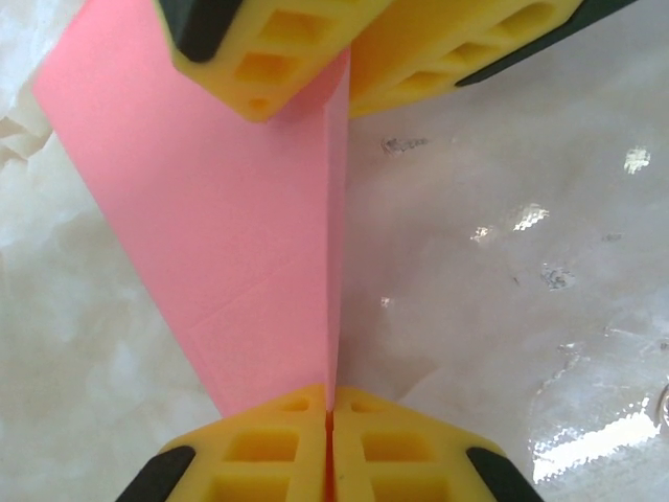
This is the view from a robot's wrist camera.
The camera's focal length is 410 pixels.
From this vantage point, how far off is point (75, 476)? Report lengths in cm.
13.6 cm

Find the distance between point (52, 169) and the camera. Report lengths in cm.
14.3 cm

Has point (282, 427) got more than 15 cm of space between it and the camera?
no

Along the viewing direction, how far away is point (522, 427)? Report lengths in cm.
10.4 cm

